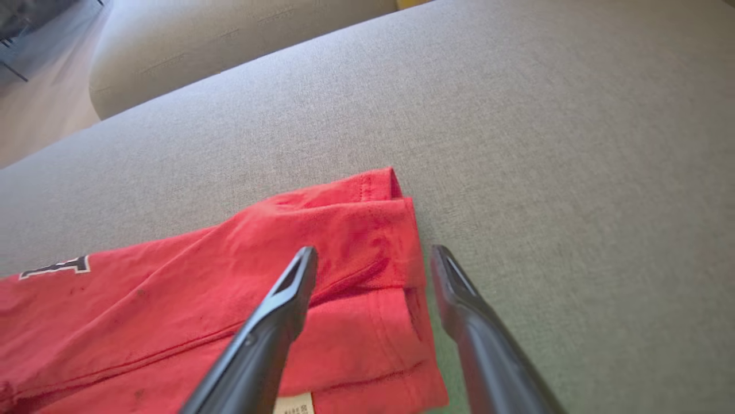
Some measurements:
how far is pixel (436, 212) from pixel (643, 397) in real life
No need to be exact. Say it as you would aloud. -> one hundred twenty-seven millimetres
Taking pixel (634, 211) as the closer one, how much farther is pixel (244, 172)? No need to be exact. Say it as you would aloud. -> seventy-one millimetres
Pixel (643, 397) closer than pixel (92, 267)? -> yes
